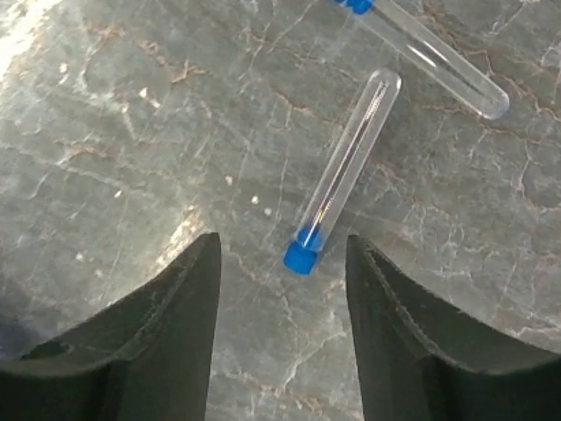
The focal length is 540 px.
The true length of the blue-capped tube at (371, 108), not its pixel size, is 3.4 inches.
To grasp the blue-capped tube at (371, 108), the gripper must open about 0.5 inches.
